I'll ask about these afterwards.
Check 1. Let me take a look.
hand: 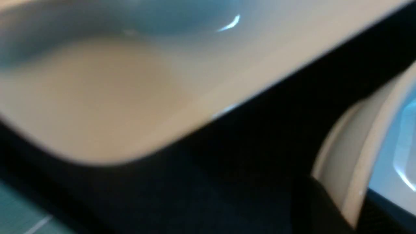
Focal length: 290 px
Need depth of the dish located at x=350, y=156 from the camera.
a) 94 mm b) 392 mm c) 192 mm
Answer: a
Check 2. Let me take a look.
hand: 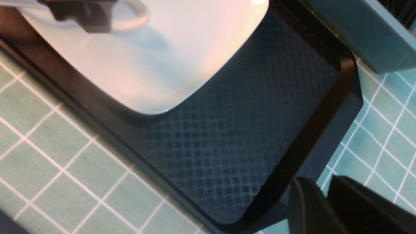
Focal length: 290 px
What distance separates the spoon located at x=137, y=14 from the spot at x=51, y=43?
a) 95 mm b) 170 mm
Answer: a
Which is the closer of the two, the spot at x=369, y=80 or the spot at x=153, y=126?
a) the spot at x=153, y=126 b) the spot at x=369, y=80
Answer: a
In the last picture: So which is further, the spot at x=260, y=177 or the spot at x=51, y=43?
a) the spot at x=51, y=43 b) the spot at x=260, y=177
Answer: b
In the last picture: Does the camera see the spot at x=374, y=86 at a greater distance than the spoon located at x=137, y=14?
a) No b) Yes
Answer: b
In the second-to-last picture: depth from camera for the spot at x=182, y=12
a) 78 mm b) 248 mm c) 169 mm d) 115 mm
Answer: d
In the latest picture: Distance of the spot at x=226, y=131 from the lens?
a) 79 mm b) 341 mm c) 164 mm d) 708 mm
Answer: b
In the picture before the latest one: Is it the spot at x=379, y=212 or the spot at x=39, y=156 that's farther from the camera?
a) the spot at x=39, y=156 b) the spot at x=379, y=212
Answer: a
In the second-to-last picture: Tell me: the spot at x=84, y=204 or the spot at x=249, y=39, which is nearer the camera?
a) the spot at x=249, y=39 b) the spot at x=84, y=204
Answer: a
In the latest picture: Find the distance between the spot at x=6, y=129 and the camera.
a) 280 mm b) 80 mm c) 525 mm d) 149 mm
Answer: a
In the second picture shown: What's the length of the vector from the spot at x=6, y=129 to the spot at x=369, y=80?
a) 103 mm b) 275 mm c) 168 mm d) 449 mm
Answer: d
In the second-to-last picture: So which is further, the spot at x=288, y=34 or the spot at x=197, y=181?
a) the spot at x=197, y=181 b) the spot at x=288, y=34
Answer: a
